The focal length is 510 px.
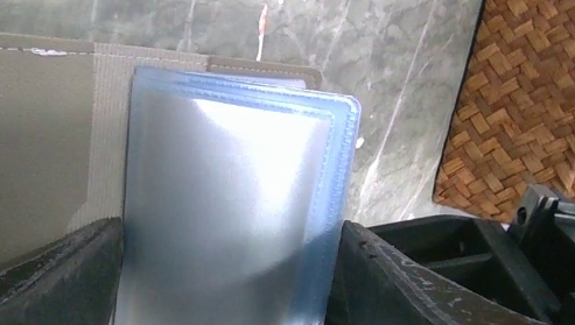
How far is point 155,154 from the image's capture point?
0.13 metres

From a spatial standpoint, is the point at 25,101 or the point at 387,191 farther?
the point at 387,191

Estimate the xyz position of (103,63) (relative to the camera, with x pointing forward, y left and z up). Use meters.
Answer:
(0.131, 0.049, 0.026)

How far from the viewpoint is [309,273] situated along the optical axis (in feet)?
0.46

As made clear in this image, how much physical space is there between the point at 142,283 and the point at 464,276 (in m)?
0.10

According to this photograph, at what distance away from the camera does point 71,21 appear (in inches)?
4.83

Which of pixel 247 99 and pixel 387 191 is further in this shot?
pixel 387 191

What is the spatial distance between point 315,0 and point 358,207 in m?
0.12

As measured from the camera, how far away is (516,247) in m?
0.17

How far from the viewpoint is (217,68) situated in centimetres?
16.7

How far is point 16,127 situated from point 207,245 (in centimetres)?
5.5

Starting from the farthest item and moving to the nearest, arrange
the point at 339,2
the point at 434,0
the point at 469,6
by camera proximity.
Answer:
1. the point at 469,6
2. the point at 434,0
3. the point at 339,2

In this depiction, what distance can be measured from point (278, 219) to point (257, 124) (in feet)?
0.09

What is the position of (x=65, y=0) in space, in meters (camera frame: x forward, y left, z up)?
(0.120, 0.054, 0.040)

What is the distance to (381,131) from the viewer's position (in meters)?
0.27

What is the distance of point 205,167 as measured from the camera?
0.13 m

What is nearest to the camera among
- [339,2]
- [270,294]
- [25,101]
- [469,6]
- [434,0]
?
[25,101]

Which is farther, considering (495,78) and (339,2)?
(495,78)

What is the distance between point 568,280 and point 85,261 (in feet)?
0.44

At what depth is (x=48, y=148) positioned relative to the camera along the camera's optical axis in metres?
0.12

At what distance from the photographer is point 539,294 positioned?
0.469 ft

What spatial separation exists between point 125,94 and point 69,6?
2.7 cm

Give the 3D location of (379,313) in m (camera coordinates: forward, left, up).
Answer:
(0.107, -0.019, -0.032)
